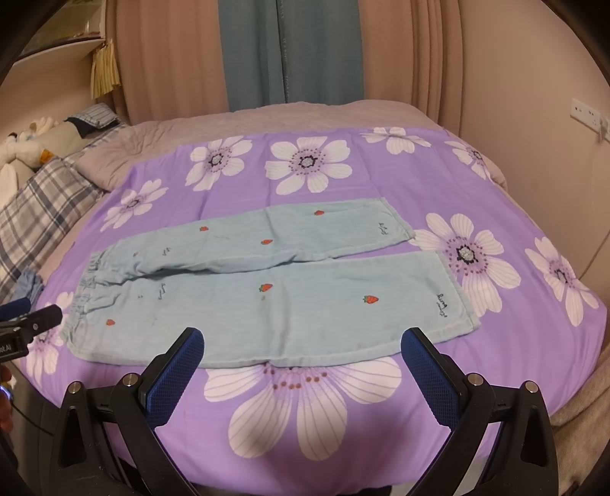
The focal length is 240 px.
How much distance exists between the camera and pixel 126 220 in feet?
1.772

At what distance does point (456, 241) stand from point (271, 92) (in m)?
1.309

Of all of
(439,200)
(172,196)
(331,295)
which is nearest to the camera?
(331,295)

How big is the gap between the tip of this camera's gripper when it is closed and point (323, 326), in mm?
163

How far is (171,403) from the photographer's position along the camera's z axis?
2.69 inches

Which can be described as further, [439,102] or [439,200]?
[439,102]

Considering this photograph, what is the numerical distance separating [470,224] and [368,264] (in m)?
0.285

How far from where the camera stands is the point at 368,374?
236mm

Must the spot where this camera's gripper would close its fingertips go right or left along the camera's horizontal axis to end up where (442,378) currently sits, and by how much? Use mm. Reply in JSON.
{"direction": "right", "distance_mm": 49}

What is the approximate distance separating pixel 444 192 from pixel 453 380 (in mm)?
573

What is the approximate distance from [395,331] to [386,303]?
4.4 centimetres

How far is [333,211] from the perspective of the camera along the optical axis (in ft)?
1.545

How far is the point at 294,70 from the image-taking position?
102.5 cm

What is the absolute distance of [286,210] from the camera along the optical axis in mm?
481

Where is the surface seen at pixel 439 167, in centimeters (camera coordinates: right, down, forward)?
(38.2, -26.7, 54.8)

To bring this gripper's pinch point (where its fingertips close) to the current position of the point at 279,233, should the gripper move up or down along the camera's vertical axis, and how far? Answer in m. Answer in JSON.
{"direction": "up", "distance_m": 0.089}

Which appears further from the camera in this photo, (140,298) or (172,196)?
(172,196)

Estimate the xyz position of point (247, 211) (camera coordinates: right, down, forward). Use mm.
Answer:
(-123, -110, 493)

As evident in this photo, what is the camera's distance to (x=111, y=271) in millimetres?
379

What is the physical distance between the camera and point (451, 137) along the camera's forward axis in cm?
64.2

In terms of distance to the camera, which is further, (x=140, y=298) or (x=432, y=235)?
(x=432, y=235)

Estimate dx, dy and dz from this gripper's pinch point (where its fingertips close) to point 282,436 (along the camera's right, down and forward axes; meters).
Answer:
(-0.024, 0.141, 0.062)

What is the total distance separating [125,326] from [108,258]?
0.716 ft

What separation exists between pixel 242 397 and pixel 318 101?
4.820 ft

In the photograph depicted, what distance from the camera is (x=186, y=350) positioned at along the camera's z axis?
0.086m

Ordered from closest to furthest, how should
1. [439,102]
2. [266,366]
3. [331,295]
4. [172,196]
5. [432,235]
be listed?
[266,366] → [331,295] → [432,235] → [172,196] → [439,102]

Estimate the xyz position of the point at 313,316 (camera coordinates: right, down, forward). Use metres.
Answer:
(0.012, 0.069, 0.297)
